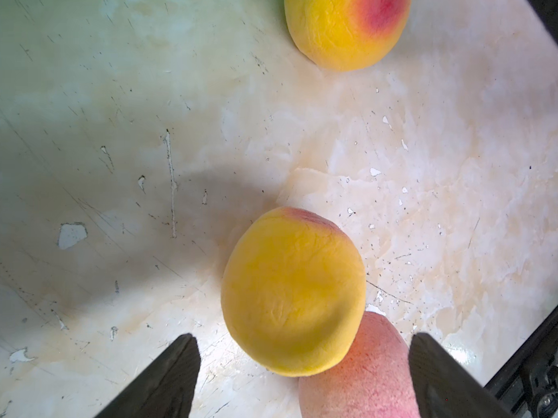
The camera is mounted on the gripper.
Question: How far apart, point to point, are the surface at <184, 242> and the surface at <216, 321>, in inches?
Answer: Roughly 2.0 in in a straight line.

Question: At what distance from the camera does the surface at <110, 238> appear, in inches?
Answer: Roughly 6.0 in from the viewpoint.

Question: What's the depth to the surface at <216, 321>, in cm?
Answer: The depth is 17.1 cm.

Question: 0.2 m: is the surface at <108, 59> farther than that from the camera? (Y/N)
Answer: N

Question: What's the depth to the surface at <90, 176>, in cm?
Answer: It's about 14.8 cm away.

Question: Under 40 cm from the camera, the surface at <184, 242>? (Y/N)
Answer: Y

